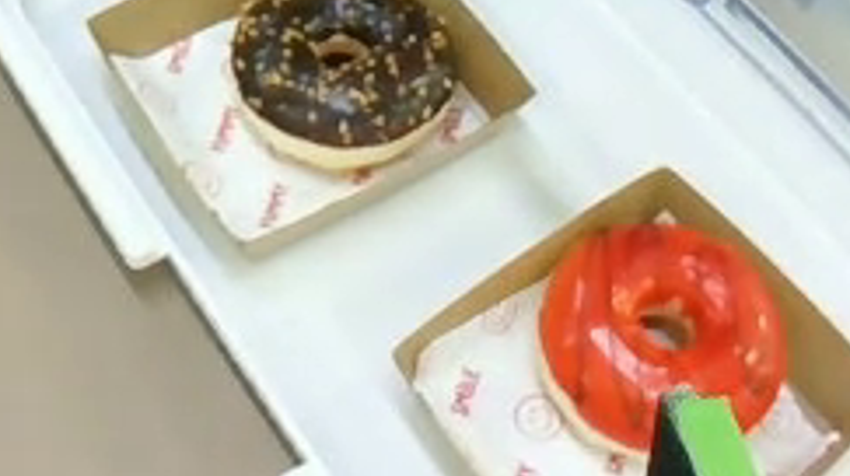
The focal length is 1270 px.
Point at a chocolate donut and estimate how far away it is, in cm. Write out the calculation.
Position in the image: (341, 64)
Endpoints: (241, 95), (453, 48)
Apparent size = √((453 − 241)² + (95 − 48)²) = 217 px
Physical size ≈ 9.0 cm
Depth = focal length × physical size ÷ apparent size = 1270 × 9.0 ÷ 217 = 52.7 cm
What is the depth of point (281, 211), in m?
0.502
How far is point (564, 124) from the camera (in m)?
0.534
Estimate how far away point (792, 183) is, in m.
0.516
